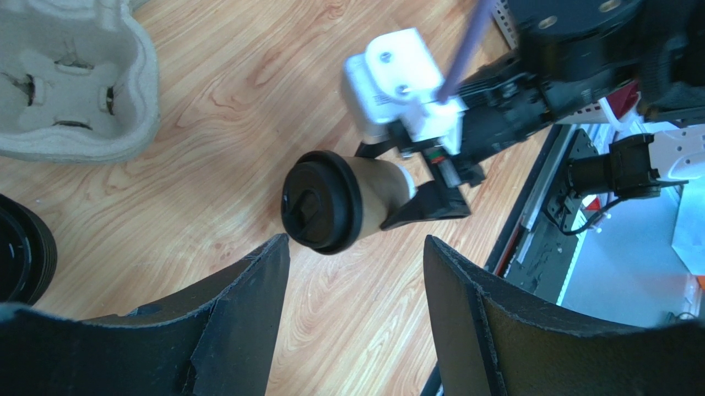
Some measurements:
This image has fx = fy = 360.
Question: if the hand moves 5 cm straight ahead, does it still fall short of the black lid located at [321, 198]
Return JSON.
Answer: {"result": true}

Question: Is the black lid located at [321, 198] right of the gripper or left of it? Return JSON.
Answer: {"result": "left"}

